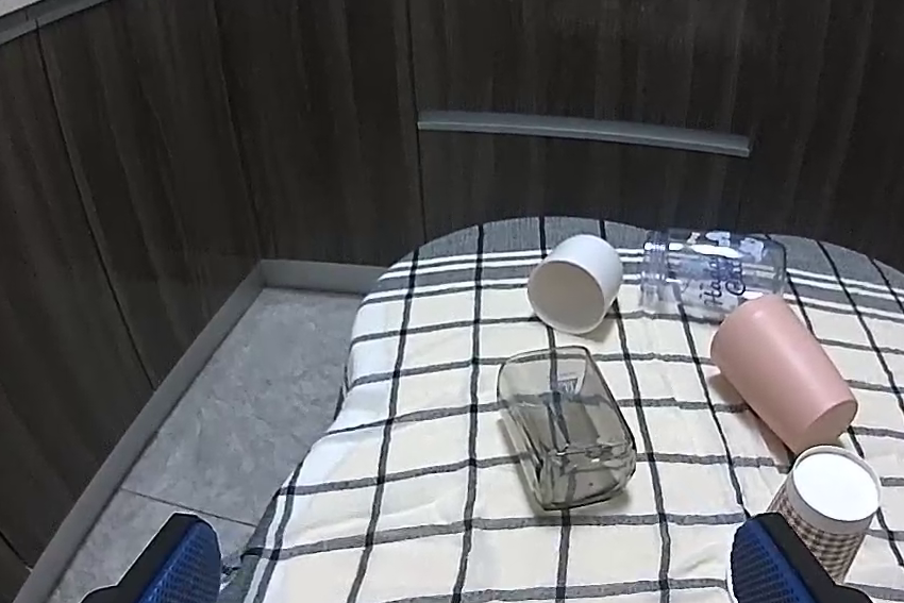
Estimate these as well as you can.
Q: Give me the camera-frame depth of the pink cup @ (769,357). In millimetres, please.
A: 429
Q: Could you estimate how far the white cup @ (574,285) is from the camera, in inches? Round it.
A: 20
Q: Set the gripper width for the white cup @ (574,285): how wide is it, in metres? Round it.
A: 0.08
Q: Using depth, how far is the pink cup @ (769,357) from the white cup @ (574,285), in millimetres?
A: 165
